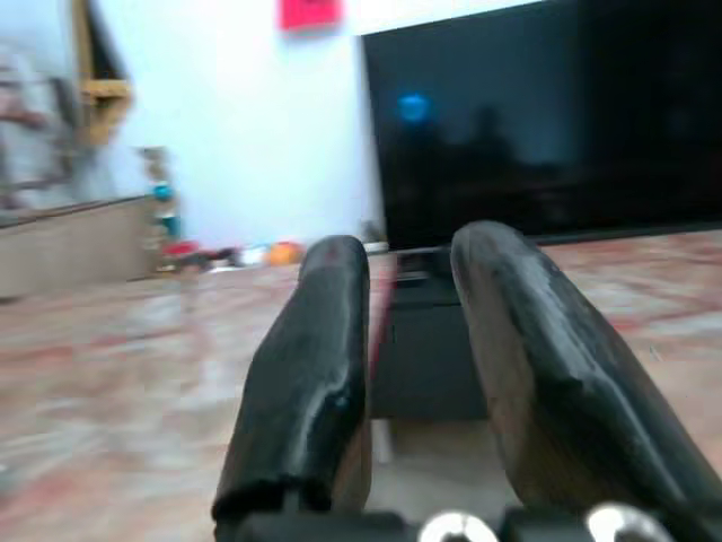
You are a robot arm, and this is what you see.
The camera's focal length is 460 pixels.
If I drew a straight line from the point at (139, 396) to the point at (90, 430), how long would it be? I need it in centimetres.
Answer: 6.1
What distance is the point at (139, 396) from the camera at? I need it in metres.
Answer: 0.483
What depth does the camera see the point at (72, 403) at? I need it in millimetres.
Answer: 487
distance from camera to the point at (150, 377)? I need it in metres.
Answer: 0.527
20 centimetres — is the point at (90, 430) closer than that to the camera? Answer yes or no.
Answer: no
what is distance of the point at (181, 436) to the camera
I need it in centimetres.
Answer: 40.0
